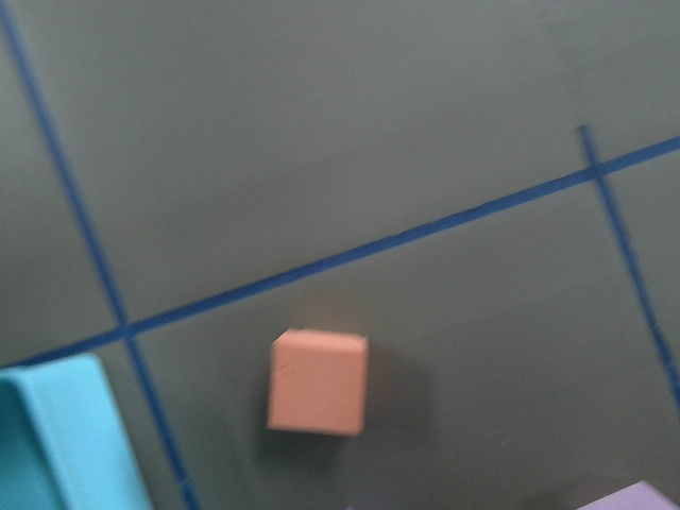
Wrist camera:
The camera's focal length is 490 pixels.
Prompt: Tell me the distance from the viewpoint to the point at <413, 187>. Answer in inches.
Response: That's 15.3 inches.

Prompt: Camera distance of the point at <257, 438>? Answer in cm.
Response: 39.8 centimetres.

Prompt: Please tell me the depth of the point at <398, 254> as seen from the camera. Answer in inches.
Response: It's roughly 15.4 inches from the lens.

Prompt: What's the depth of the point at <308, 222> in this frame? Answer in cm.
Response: Its depth is about 39.3 centimetres.

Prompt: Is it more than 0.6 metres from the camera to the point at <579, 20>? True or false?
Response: False.

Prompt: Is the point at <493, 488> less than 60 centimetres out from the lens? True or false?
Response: True.

